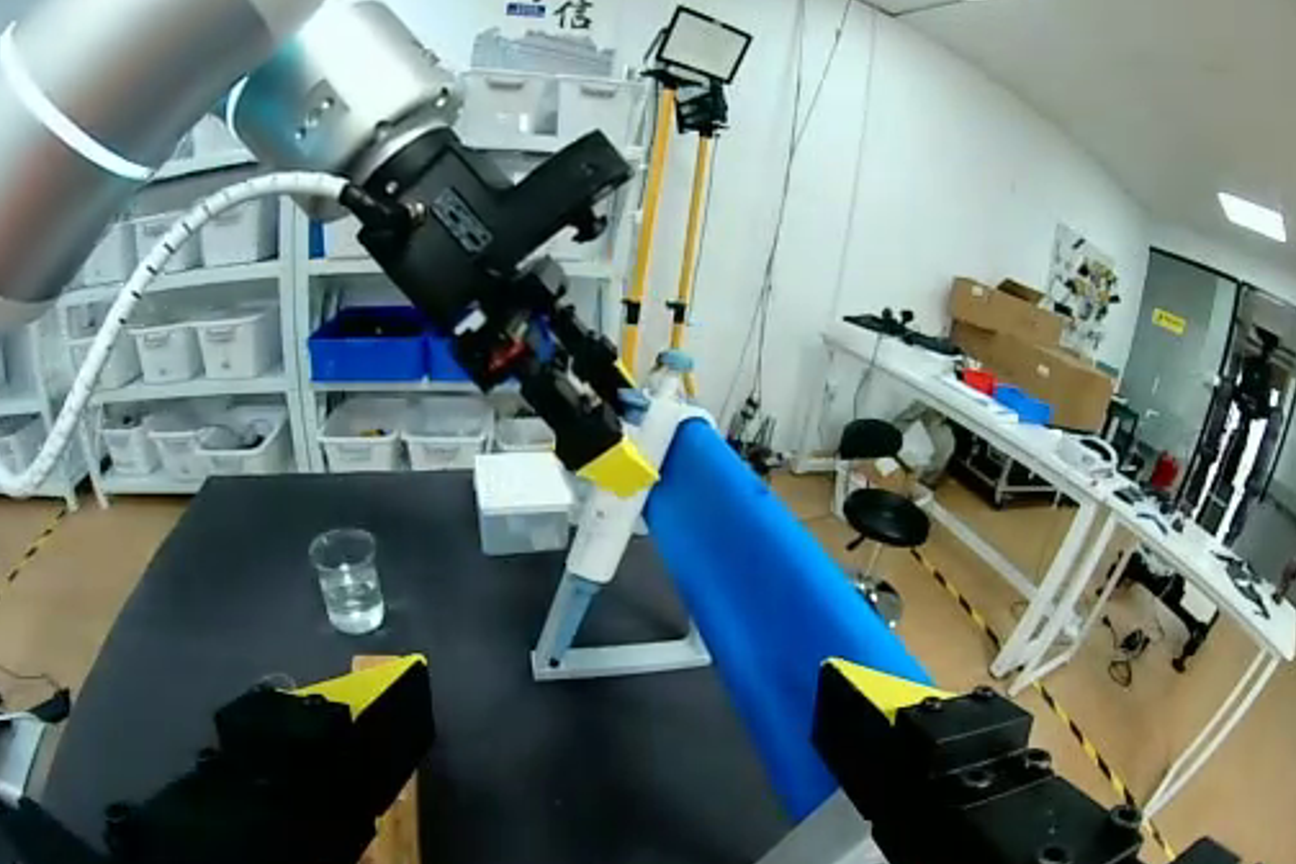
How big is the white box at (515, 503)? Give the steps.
Actual size ≈ 10.3 cm
Edges: (479, 507), (571, 497)
Size in the image = √((571 - 479)² + (507 - 497)²) = 93 px
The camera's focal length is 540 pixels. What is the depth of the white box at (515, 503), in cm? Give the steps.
Distance from the camera = focal length · actual size / size in the image = 540 · 10.3 / 93 = 59.8 cm
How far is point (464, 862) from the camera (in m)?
0.285
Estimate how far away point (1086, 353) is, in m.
3.289
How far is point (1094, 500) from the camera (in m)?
1.110
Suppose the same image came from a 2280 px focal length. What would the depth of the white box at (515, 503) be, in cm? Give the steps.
Distance from the camera = focal length · actual size / size in the image = 2280 · 10.3 / 93 = 252.5 cm
